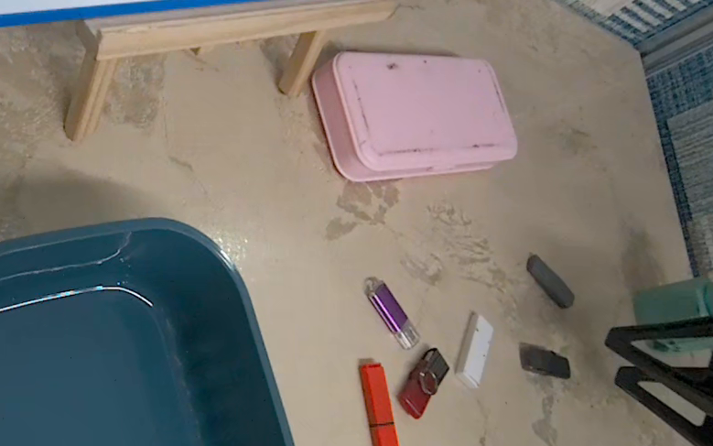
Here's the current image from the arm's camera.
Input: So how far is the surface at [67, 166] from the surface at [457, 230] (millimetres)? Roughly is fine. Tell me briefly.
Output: Around 342 mm.
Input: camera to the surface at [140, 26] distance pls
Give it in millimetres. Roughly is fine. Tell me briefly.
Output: The surface at [140, 26] sits about 290 mm away.
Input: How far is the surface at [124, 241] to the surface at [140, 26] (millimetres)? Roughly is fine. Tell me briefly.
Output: It's about 101 mm.
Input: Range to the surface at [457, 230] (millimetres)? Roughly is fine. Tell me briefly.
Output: Estimated at 569 mm.
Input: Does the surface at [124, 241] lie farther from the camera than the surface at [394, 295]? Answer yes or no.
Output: No
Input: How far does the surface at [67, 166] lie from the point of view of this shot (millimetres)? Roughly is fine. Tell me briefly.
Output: Around 328 mm.
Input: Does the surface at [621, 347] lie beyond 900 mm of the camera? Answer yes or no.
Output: No
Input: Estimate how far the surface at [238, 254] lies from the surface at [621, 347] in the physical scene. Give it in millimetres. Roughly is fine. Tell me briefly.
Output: Approximately 321 mm.
